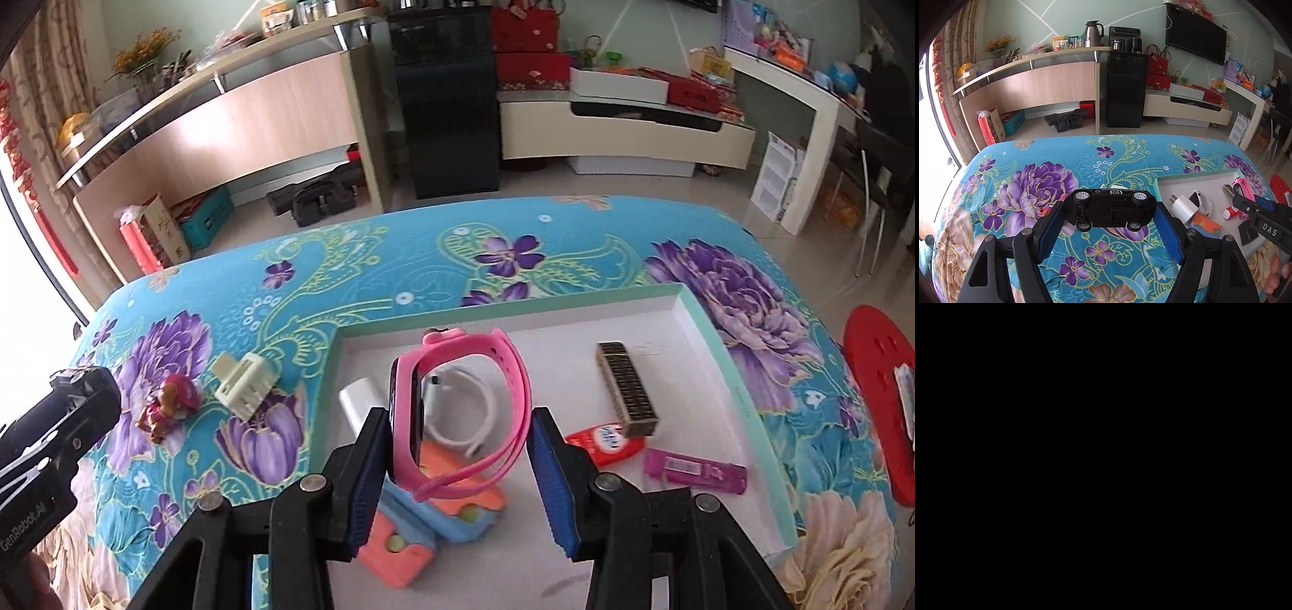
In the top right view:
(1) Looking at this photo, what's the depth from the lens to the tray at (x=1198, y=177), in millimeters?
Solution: 295mm
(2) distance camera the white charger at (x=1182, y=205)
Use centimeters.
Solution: 21.6cm
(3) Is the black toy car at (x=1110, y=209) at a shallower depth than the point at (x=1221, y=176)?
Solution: yep
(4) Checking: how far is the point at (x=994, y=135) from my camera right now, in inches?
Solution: 39.5in
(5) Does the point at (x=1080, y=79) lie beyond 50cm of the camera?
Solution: yep
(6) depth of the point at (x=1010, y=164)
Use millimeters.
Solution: 333mm
